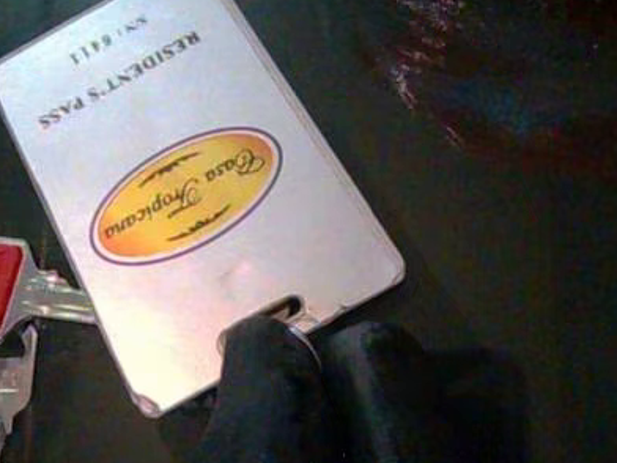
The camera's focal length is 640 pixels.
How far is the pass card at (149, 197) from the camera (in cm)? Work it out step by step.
True size ≈ 5.6 cm
Edges: (63, 245), (306, 111)
Apparent size = √((306 − 63)² + (245 − 111)²) = 277 px
Depth = focal length × true size / apparent size = 640 × 5.6 / 277 = 12.9 cm
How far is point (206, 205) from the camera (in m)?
0.123
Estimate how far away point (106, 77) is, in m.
0.141
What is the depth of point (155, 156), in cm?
12.8
